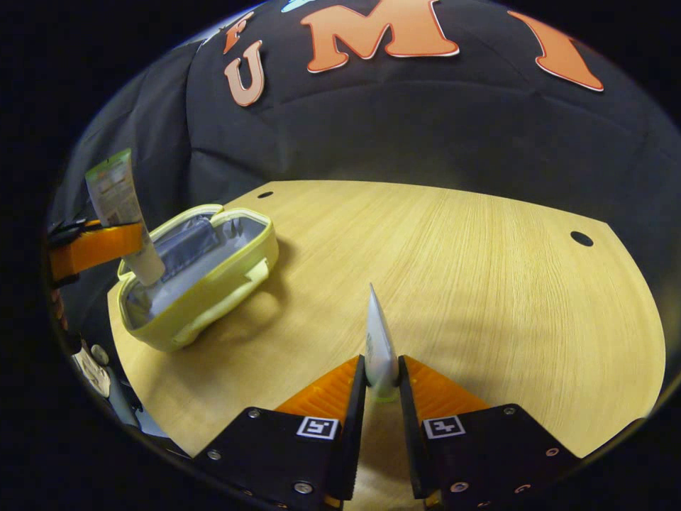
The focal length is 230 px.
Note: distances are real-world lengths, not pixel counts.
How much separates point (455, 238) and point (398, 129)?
31.3 centimetres

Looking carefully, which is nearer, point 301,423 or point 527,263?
point 301,423

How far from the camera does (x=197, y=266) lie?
0.374 meters

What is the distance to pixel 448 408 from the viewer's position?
2.70 inches

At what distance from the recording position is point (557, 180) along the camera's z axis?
279mm

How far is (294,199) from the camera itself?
593 mm

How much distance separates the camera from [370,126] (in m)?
0.451

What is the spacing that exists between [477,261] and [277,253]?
28.7 centimetres

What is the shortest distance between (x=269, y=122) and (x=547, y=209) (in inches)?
32.11

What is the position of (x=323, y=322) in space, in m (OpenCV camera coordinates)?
(-0.021, 0.086, 0.250)

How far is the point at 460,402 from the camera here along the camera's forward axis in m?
0.071

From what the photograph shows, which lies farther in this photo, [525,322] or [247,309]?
[247,309]

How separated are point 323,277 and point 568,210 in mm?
547

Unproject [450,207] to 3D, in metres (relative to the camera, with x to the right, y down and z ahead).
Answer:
(0.214, -0.110, 0.402)

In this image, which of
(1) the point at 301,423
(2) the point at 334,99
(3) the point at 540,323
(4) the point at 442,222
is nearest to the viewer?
(1) the point at 301,423

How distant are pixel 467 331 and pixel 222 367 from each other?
286 millimetres

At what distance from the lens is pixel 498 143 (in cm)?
31.7

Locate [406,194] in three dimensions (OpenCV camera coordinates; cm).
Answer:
(14.5, -15.8, 48.4)

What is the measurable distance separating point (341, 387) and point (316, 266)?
0.246 m

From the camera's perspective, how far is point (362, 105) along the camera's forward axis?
41.4cm

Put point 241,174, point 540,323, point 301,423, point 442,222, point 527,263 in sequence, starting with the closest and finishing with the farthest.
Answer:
point 301,423 → point 540,323 → point 527,263 → point 442,222 → point 241,174

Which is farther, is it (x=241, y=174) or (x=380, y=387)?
(x=241, y=174)

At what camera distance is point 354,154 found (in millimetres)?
542
